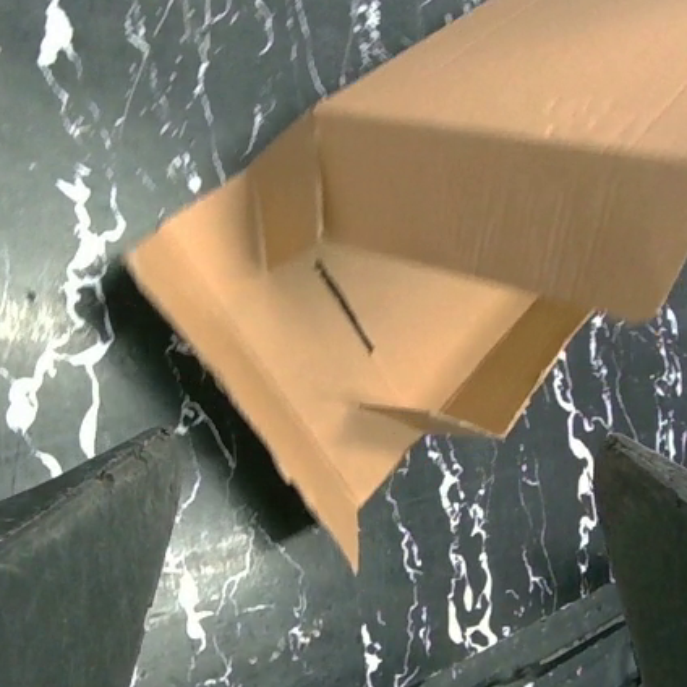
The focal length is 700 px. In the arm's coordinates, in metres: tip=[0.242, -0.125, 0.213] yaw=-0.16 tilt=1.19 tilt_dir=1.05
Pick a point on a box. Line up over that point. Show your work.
Box: at (472, 206)
Going straight down, the gripper lands at: (85, 465)
Error right in the picture ≈ 0.097 m
Error up in the picture ≈ 0.100 m
Picture right, in the arm's axes = (cos(yaw), sin(yaw)) = (cos(-0.16), sin(-0.16)) = (0.987, -0.159)
Picture up, in the arm's axes = (-sin(yaw), cos(yaw)) = (0.159, 0.987)
Move = error right × picture right + error up × picture up = 0.097 × (0.987, -0.159) + 0.100 × (0.159, 0.987) = (0.112, 0.083) m
New position = tip + move = (0.242, -0.125) + (0.112, 0.083) = (0.354, -0.042) m
Distance to move = √(0.112² + 0.083²) = 0.139 m
Lined up before moving (within 0.02 m)? 0.139 ≥ 0.02, so no
